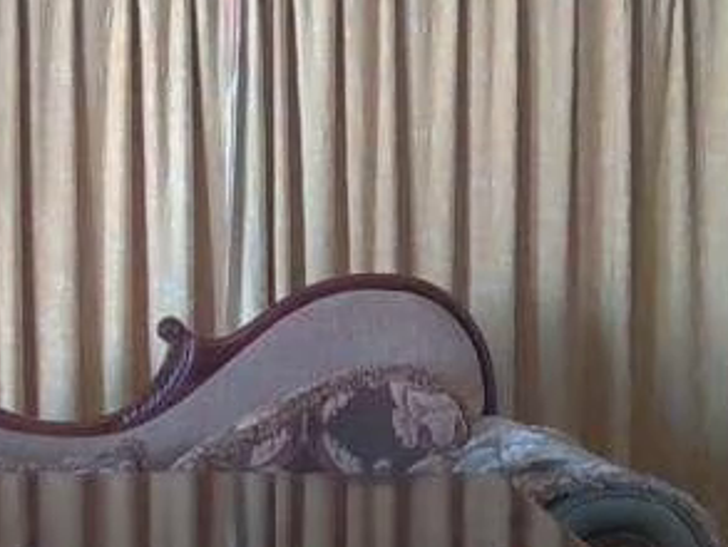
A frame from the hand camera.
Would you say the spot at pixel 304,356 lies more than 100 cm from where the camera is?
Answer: yep
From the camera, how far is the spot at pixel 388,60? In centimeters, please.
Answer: The spot at pixel 388,60 sits about 308.7 cm away.
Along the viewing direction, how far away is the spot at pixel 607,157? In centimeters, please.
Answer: Looks like 316.2 cm.
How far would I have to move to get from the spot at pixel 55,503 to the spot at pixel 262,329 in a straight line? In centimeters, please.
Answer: 141.6 cm
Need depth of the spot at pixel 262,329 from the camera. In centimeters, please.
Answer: About 247.8 cm from the camera.
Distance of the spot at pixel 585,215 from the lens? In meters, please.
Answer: 3.175 m from the camera.
